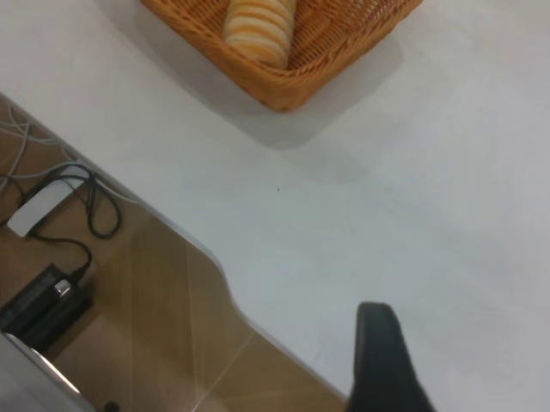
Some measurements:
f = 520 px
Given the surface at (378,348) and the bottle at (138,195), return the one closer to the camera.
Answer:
Bottle not found.
Find the white power strip and give the pixel.
Answer:
(43,207)
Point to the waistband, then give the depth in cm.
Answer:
Waistband not visible.
